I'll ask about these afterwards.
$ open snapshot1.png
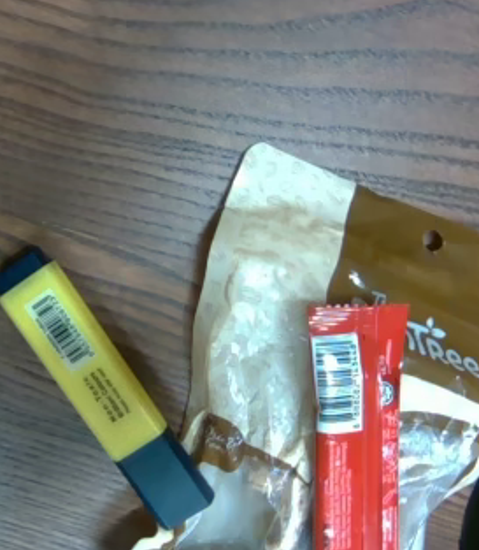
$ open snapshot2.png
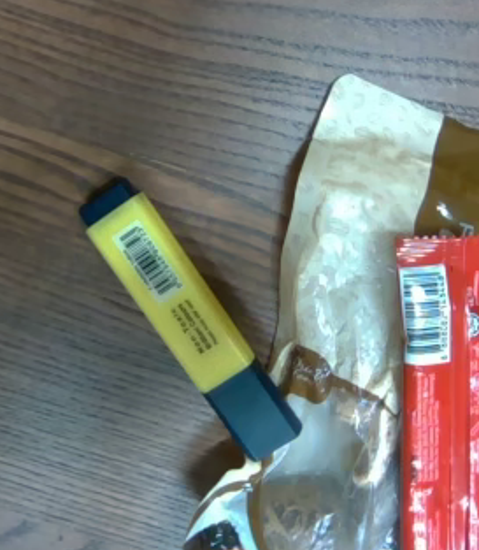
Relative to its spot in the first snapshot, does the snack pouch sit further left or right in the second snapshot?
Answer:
right
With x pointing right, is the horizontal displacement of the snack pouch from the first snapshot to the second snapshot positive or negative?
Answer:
positive
